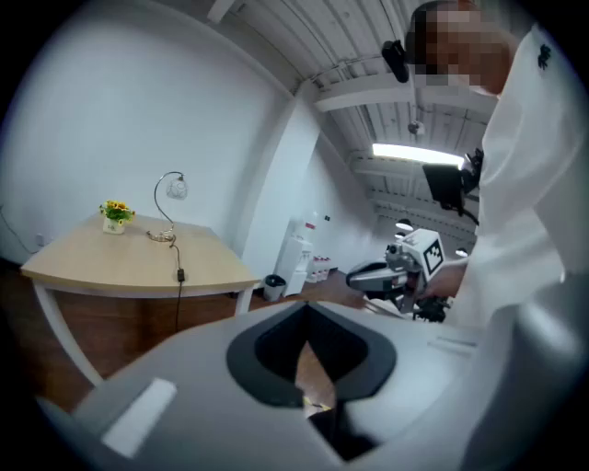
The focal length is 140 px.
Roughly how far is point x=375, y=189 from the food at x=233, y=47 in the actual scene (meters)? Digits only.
no food in view

Find the depth of point x=360, y=270. (in meters) Digits only.
0.249

Point to a lamp.
x=171, y=189

